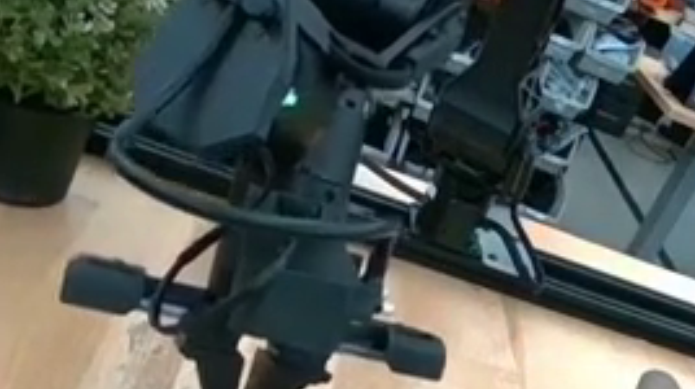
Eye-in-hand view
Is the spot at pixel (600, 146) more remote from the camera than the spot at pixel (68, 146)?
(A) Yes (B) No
A
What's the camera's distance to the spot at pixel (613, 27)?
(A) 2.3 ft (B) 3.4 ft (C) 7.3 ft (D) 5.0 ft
C
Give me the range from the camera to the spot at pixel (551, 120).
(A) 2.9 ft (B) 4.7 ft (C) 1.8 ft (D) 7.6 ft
D
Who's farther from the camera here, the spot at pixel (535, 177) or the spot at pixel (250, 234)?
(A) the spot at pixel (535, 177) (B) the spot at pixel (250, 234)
A
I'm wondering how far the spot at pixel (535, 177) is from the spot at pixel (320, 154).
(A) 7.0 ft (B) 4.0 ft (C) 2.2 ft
A
